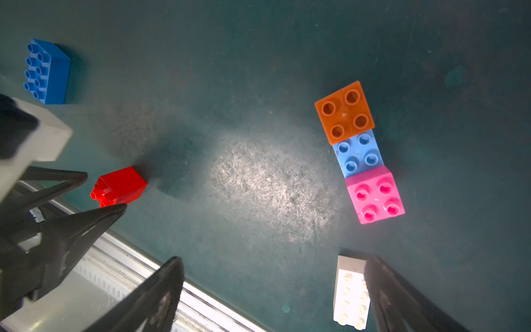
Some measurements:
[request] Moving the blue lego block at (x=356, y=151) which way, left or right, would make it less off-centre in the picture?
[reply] Left
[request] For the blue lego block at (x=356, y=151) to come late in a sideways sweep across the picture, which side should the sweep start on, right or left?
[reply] Left
